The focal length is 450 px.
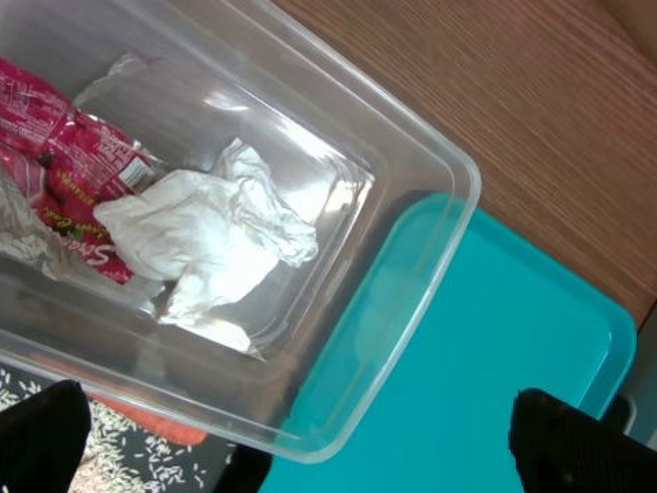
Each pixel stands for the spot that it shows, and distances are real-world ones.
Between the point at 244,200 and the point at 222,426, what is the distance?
5.12 inches

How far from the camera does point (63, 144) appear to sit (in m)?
0.24

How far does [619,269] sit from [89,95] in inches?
18.84

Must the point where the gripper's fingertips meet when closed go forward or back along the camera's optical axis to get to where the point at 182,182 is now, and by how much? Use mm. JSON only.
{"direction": "forward", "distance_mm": 158}

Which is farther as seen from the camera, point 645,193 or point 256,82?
point 645,193

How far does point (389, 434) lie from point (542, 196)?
0.802 feet

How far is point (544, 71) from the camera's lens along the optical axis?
374 mm

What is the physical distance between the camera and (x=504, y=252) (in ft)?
1.27

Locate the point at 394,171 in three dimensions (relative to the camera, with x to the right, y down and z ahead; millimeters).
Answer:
(49, -56, 339)

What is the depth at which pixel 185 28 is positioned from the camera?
26.7 cm

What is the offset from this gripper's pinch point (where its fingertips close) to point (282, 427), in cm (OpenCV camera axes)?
(-2.9, 10.6, 24.7)

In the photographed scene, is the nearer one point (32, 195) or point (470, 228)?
point (32, 195)

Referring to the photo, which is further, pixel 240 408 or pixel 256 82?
pixel 240 408

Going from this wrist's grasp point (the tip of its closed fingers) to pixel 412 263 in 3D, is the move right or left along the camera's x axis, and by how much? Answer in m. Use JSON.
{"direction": "right", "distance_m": 0.069}

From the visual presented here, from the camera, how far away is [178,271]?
0.828 feet

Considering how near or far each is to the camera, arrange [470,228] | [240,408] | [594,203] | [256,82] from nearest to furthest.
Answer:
[256,82] < [240,408] < [470,228] < [594,203]

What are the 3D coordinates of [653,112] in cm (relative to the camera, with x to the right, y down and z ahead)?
(29.9, -12.3, 42.6)

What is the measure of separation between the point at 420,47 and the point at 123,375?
31.3cm

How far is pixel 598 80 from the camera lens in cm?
39.6

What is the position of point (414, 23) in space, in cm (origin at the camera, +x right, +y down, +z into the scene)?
(6.2, -16.2, 32.7)

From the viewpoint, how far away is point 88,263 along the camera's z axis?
254 millimetres

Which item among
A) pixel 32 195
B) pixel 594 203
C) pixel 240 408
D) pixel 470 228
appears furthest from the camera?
pixel 594 203

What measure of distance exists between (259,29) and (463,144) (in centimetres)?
18.0

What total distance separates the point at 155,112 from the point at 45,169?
73mm

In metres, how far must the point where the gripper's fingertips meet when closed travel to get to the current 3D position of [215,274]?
0.18

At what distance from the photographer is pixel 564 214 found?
1.340ft

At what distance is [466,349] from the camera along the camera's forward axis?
1.292ft
